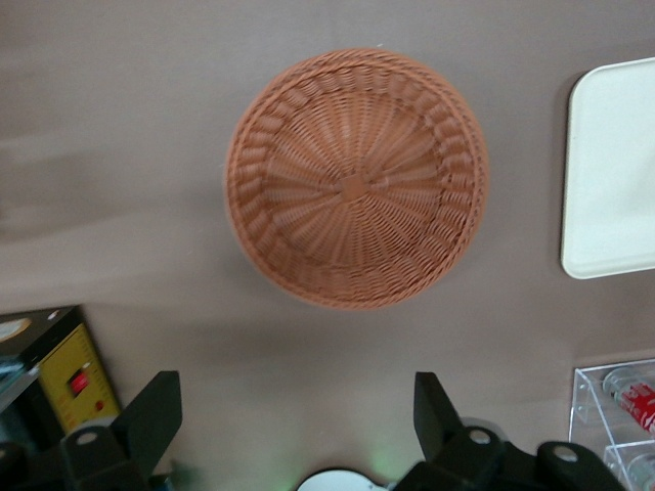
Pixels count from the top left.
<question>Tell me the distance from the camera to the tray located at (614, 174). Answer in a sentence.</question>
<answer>The image puts the tray located at (614, 174) at a depth of 49.1 cm.</answer>
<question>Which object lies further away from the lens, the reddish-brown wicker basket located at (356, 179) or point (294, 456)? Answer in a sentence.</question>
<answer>From the camera's viewpoint, the farther of the reddish-brown wicker basket located at (356, 179) and point (294, 456) is point (294, 456).</answer>
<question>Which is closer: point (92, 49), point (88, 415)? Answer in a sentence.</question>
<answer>Checking point (92, 49) against point (88, 415), the one with less depth is point (92, 49).</answer>
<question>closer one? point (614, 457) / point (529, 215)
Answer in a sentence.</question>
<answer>From the camera's viewpoint, the closer of point (614, 457) and point (529, 215) is point (529, 215).</answer>
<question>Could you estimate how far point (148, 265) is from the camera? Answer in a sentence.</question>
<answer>The camera sees point (148, 265) at a depth of 52.8 cm.</answer>
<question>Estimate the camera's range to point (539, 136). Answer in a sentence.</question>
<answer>The z-distance from the camera to point (539, 136) is 47.6 cm.</answer>
